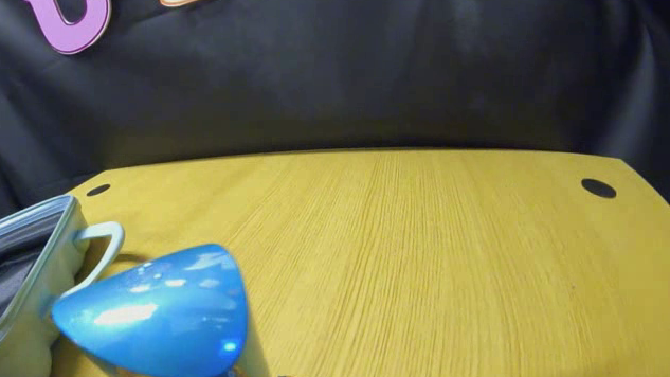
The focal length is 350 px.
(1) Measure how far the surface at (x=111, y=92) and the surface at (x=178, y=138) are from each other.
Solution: About 0.201 m
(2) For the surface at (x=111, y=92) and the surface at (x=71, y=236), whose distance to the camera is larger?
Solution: The surface at (x=111, y=92)
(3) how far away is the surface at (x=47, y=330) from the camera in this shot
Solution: About 0.169 m
